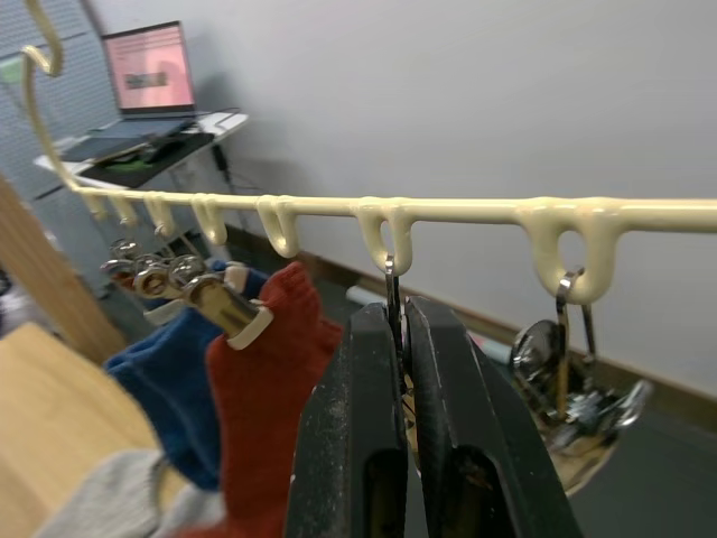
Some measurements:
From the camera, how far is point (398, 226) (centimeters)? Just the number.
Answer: 10.3
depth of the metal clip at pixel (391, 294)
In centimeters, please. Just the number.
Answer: 9.7
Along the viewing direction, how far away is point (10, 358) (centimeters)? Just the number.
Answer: 49.5
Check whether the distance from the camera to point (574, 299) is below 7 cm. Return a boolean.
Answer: False
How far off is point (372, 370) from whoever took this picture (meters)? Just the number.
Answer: 0.071
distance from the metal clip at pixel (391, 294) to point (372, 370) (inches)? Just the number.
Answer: 1.1
